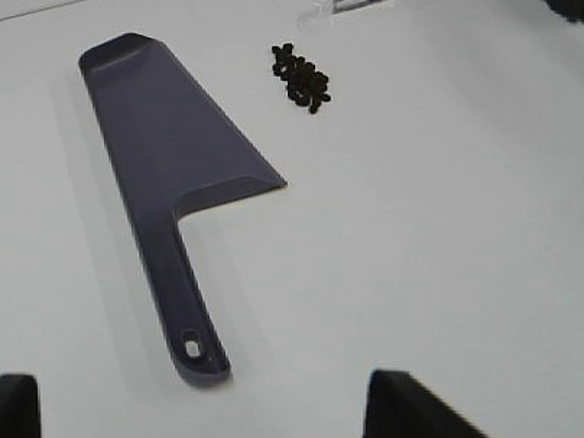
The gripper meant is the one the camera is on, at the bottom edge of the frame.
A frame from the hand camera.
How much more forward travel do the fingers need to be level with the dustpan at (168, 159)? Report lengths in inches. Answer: Something like 16.6 in.
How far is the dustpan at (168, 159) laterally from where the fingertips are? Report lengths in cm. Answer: About 1.8 cm to the left, I think.
